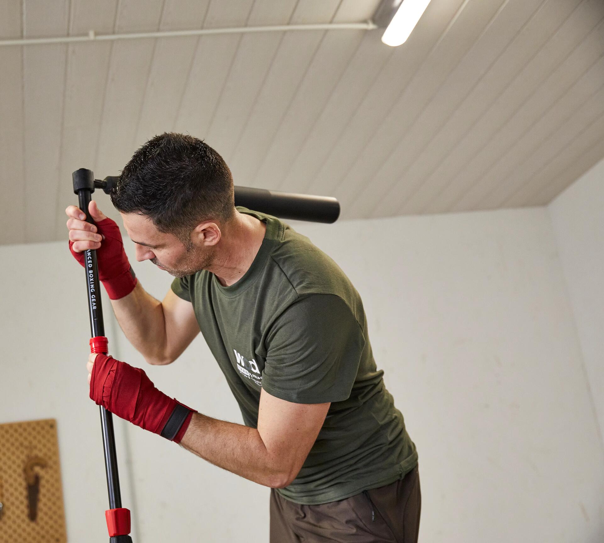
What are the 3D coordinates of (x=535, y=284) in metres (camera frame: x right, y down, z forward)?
(1.32, 0.07, 3.52)

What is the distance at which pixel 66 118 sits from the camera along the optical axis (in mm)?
2180

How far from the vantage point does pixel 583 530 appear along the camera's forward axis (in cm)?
323

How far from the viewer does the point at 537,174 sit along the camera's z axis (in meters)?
3.25

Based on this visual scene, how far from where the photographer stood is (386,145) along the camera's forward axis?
2740 millimetres

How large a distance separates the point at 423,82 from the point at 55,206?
160 cm

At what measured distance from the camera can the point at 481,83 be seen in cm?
245

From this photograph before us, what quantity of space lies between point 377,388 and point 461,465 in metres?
1.92

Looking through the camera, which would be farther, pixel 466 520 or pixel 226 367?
pixel 466 520

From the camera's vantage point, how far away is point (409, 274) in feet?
11.1

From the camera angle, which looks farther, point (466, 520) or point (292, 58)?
point (466, 520)

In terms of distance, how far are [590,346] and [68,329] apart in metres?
2.71

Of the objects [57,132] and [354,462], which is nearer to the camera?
[354,462]

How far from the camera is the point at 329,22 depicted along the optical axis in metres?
2.04

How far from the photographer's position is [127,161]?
2.52m

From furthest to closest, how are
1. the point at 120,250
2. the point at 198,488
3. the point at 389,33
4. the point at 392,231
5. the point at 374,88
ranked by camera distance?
the point at 392,231, the point at 198,488, the point at 374,88, the point at 389,33, the point at 120,250

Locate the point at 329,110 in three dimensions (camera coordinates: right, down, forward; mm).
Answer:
(107, -628, 2436)

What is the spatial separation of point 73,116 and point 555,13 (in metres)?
1.71

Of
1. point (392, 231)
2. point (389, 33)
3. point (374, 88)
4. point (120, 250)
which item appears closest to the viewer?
point (120, 250)

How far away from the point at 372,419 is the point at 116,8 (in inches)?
54.2

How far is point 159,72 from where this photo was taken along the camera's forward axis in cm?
209

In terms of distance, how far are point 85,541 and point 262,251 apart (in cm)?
197

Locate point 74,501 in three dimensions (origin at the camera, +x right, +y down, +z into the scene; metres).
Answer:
(-0.98, 0.99, 2.70)
